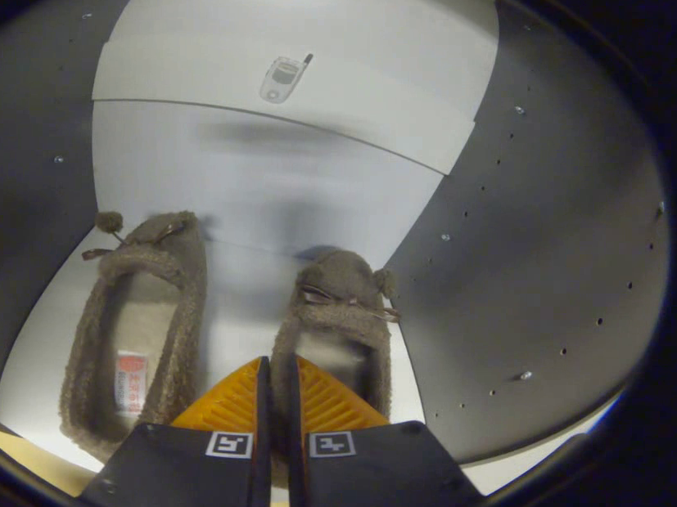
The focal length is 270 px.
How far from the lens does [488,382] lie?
15.1 cm

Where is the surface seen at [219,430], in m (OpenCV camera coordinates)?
(-0.036, 0.070, 0.065)

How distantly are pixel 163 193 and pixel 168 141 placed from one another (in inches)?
2.46

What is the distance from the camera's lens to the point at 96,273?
16.5 centimetres

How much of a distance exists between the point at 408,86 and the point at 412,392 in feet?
0.983

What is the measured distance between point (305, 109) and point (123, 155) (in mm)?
173

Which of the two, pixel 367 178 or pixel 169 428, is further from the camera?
pixel 367 178

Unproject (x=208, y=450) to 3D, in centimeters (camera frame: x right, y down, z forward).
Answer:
(-3.2, 6.3, 4.8)

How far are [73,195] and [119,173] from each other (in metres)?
0.054

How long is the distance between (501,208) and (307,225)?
0.182 m

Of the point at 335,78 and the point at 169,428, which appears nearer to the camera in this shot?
the point at 169,428

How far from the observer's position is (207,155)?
7.70 inches

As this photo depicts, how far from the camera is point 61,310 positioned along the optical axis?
12.1 centimetres

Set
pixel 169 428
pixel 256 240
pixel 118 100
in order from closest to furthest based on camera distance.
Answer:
1. pixel 169 428
2. pixel 118 100
3. pixel 256 240

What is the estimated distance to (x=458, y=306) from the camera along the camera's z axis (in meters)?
0.205

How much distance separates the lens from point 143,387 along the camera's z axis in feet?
0.338

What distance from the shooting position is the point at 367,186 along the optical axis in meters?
0.244

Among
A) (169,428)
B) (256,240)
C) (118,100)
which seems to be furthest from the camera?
(256,240)

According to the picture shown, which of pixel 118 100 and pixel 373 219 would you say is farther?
pixel 373 219

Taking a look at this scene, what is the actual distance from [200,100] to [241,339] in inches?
8.74

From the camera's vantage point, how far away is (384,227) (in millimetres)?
283

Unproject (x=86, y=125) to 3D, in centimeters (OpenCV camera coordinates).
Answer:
(-21.4, -13.8, 12.9)

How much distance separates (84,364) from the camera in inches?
3.05
